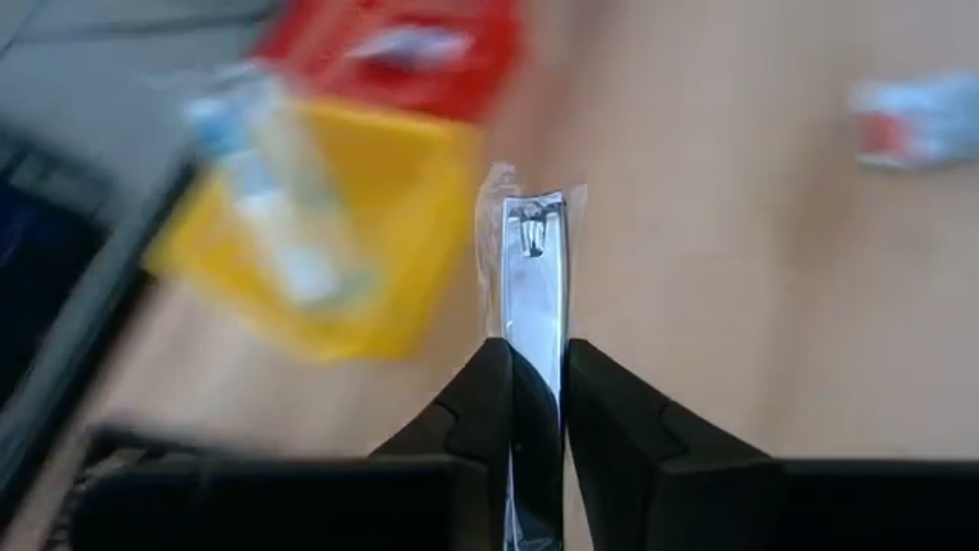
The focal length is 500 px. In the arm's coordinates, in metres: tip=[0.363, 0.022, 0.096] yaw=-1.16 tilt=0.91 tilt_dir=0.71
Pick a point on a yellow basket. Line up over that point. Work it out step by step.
Yellow basket: at (400, 153)
Spot straight below the gripper: (539, 366)
Error right in the picture ≈ -0.083 m
Error up in the picture ≈ 0.141 m
Picture right, in the arm's axes = (cos(yaw), sin(yaw)) = (cos(-1.16), sin(-1.16)) = (0.399, -0.917)
Picture up, in the arm's axes = (-sin(yaw), cos(yaw)) = (0.917, 0.399)
Move = error right × picture right + error up × picture up = -0.083 × (0.399, -0.917) + 0.141 × (0.917, 0.399) = (0.096, 0.132) m
Goal = tip + move = (0.363, 0.022) + (0.096, 0.132) = (0.459, 0.154) m
Length of the move = √(0.096² + 0.132²) = 0.163 m
Lined up to begin with (within 0.02 m)? 0.163 ≥ 0.02, so no
